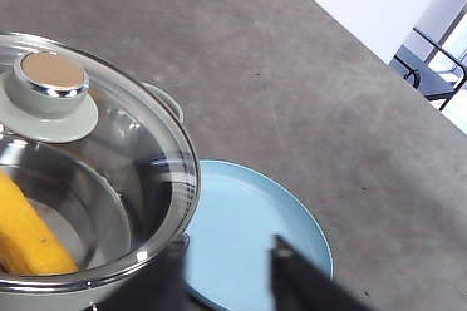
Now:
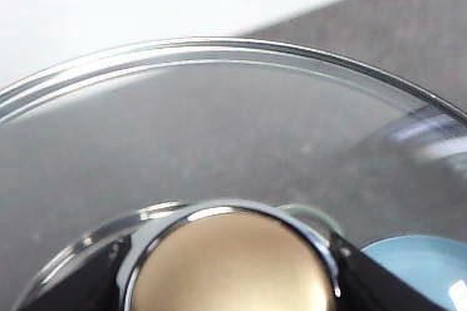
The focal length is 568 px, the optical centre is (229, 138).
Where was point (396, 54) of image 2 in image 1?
[250, 36]
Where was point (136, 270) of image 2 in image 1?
moved
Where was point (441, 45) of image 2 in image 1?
[287, 43]
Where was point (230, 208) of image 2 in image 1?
moved
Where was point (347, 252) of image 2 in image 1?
on the gripper
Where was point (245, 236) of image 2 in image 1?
moved
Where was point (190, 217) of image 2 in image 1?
moved
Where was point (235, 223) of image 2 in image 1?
moved
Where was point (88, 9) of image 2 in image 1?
out of view
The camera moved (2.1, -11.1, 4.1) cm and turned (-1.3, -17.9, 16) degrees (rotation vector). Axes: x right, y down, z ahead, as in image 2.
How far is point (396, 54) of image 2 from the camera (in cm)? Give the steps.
Same point in image 1: (250, 36)
Lens distortion: small
With the camera's turn undone = (250, 36) rotated by (1.3, 17.9, -16) degrees = (400, -11)
Parallax in y = -11 − 54 = -65 px
Pixels from centre = -11 − 138 = -149 px
Depth = (focal length × move down − pixels from centre × move ahead) / parallax = (568 × (-11.1) − (-149) × 4.1) / (-65) = (-6304.8 − (-610.9)) / (-65) = -5693.9 / (-65) = 87.6 cm
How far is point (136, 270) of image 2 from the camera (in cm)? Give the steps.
Same point in image 1: it moved, so can't triangulate
Depth by eye ≈ 10.4 cm
